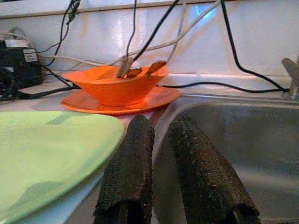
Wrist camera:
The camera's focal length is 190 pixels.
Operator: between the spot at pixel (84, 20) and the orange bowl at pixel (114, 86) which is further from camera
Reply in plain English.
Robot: The spot at pixel (84, 20) is the more distant one.
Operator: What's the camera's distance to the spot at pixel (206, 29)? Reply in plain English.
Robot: Close to 17.1 in.
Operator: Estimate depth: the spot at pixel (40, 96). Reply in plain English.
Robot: It's about 17.2 in away.
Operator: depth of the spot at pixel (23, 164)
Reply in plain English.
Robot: Looks like 6.7 in.
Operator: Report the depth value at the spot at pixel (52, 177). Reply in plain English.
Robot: It's about 6.0 in away.
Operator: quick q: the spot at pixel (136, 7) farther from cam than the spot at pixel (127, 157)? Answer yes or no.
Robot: yes
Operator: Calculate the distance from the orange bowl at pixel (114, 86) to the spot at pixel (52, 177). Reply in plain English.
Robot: Best guess: 6.8 in.
